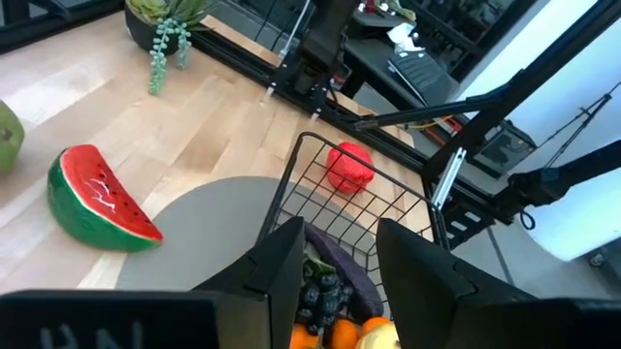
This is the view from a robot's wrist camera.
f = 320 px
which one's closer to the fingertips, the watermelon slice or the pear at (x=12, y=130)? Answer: The watermelon slice.
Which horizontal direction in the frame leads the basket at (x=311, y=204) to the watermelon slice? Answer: Left.
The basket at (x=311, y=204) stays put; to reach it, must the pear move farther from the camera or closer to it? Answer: Farther.
